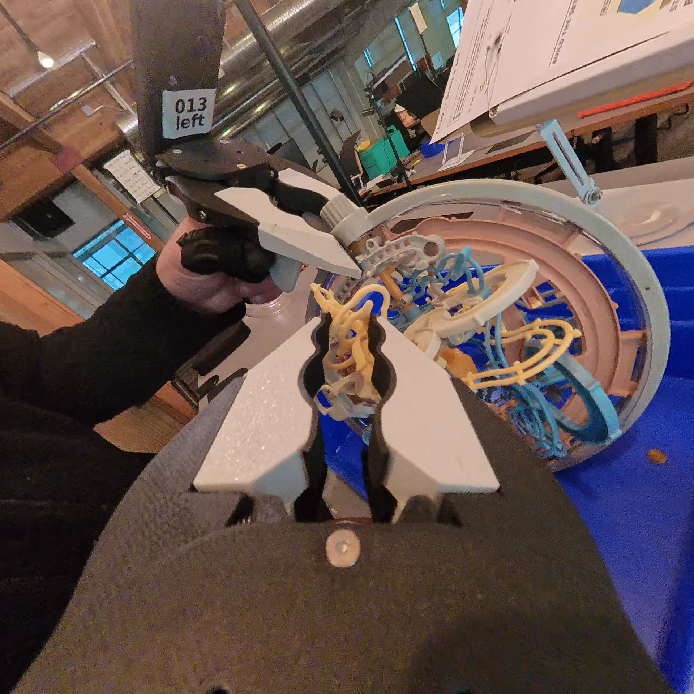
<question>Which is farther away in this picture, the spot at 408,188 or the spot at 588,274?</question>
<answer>The spot at 408,188, I'd say.</answer>
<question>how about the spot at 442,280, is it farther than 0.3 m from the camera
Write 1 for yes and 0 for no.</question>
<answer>0</answer>
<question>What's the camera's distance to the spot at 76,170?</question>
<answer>Estimated at 3.96 m.</answer>
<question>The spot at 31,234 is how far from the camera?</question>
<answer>Maybe 4.36 m.</answer>
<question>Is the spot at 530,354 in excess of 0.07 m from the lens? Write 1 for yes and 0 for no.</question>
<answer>1</answer>
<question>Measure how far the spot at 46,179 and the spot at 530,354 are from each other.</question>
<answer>Best guess: 5.96 m.</answer>
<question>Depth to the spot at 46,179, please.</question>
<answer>It's roughly 3.87 m from the lens.</answer>
